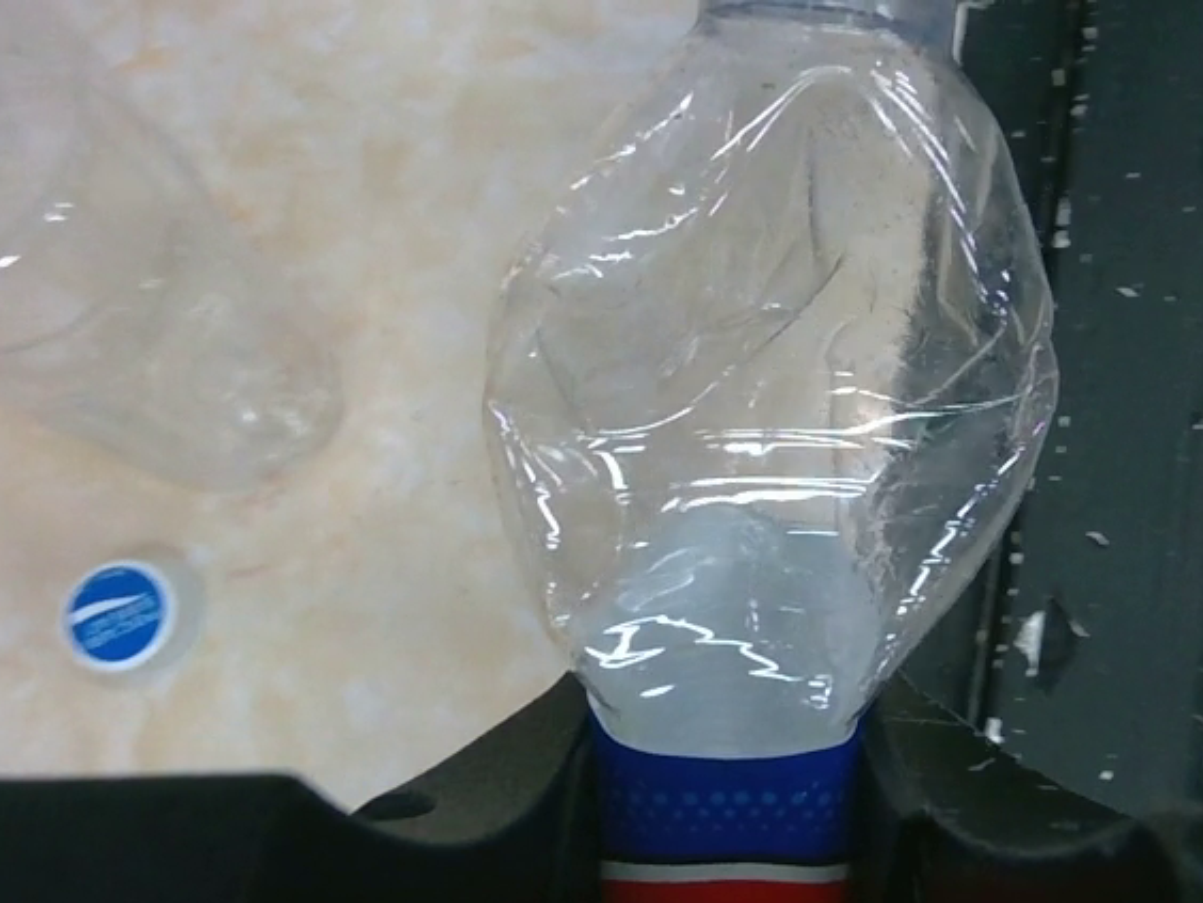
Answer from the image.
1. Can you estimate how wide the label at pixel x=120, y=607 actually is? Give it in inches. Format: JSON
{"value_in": 1.1}
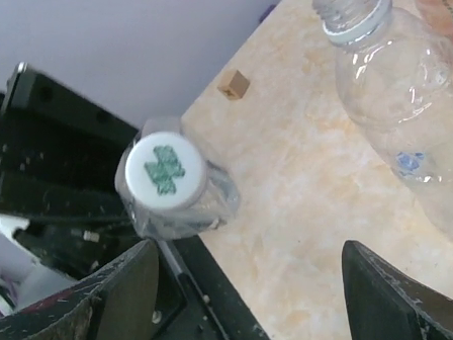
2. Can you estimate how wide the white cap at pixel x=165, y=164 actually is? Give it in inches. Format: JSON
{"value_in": 1.2}
